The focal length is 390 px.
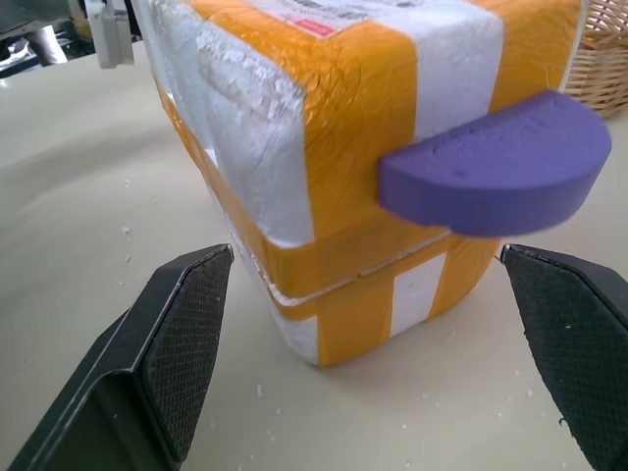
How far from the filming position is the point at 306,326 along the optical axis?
0.208 m

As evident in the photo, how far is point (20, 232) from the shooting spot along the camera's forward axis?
0.393 meters

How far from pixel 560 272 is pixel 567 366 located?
0.019 meters

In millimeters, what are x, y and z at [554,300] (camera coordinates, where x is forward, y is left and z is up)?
(81, -52, -14)

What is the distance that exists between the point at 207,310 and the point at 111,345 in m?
0.025

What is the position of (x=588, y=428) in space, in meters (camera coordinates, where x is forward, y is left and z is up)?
(0.070, -0.050, -0.035)

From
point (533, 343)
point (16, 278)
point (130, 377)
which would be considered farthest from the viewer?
point (16, 278)

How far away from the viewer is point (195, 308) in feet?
0.253

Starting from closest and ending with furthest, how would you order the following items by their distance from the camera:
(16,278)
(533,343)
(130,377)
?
(130,377), (533,343), (16,278)

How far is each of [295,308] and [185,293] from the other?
12.1cm

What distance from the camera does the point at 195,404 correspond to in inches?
2.94

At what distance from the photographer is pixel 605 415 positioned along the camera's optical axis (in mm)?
65

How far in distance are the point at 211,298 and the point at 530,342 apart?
0.249 feet

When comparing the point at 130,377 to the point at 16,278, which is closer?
the point at 130,377

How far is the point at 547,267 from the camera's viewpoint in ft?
0.277

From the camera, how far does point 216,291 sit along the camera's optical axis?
0.298 feet

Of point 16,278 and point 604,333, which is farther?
point 16,278

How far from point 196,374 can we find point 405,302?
182mm

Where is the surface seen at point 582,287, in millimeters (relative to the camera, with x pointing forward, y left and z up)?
(72, -51, -10)

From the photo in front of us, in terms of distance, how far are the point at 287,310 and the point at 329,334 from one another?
0.043 m

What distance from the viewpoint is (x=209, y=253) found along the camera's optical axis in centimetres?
9.0

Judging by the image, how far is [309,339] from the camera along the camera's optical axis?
8.72 inches
